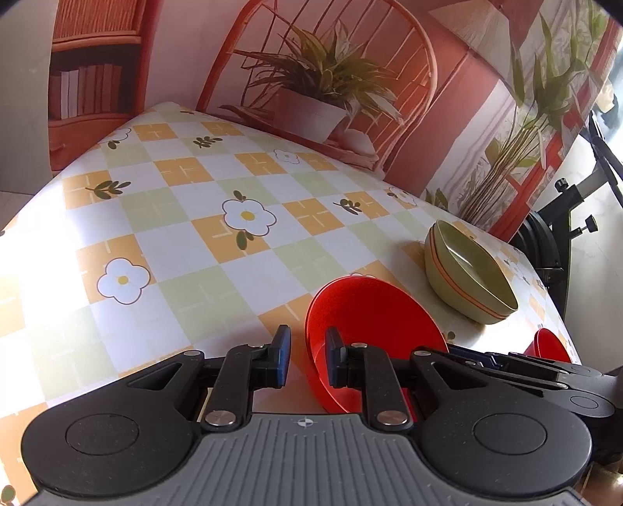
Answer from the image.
How far are the red bowl at column 374, row 323 and the spot at column 265, row 218 from each other? Tell me briefly.
=> I'd say 16 centimeters.
what is distance between the spot at column 376, row 167 and the spot at column 327, row 110
Tell me briefly.
=> They're about 18 centimeters apart.
what is distance between the spot at column 251, row 28 and the spot at column 254, row 280
Tell me briefly.
=> Best guess: 43 centimeters.
Checking: how far is the red bowl at column 374, row 323 from my camera right now? Tell me briefly.
=> The red bowl at column 374, row 323 sits about 22 centimeters away.
Which one is more in the foreground, the spot at column 169, row 166 or the spot at column 239, row 298? Tell me briefly.
=> The spot at column 239, row 298 is the nearer one.
